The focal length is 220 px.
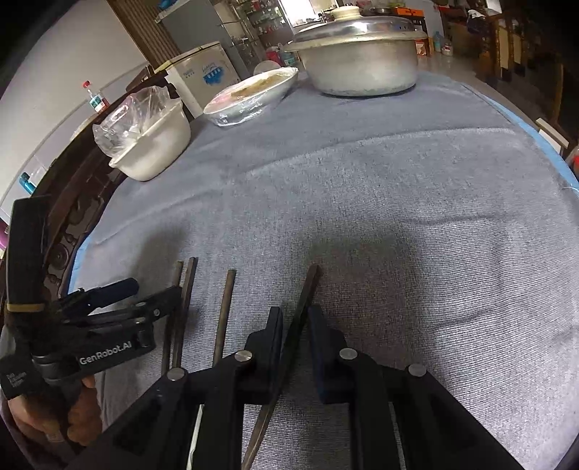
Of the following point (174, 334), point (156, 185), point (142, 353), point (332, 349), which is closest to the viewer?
point (332, 349)

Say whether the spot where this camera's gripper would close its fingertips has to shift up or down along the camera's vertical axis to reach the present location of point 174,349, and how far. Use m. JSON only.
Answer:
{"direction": "down", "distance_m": 0.037}

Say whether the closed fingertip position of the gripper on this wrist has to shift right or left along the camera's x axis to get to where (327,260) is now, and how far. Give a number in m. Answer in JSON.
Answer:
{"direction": "right", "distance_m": 0.021}

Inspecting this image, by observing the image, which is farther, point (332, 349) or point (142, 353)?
point (142, 353)

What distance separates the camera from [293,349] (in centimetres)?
12.1

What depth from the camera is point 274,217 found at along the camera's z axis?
17.5cm

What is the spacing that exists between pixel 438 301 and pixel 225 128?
37.1cm

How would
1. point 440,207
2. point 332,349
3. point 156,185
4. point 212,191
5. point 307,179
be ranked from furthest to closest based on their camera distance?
point 156,185 > point 212,191 > point 307,179 > point 440,207 > point 332,349

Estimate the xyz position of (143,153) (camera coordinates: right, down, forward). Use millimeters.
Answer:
(-248, -168, 279)

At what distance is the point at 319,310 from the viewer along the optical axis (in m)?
0.116

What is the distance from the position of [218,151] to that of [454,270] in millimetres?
306

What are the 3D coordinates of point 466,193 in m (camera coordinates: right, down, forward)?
(0.133, -0.048, 0.129)

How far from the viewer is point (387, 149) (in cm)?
17.4

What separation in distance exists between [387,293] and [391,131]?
171mm

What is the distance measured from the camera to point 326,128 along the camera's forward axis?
219 mm

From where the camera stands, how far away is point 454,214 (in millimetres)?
125

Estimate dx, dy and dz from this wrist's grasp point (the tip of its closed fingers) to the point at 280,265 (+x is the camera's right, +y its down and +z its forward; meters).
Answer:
(-0.010, -0.029, 0.022)

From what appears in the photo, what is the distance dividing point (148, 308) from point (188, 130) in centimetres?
35.7

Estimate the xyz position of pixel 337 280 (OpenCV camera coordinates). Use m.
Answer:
(0.026, 0.016, 0.133)

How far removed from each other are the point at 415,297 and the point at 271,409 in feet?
0.344

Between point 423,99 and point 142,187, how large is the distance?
1.576ft

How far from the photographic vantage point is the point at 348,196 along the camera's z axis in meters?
0.162

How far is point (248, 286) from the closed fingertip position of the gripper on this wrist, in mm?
42

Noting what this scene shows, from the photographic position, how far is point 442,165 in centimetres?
14.7

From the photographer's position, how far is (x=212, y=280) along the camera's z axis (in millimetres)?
164

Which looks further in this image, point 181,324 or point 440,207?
point 181,324

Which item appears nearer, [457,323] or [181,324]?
[457,323]
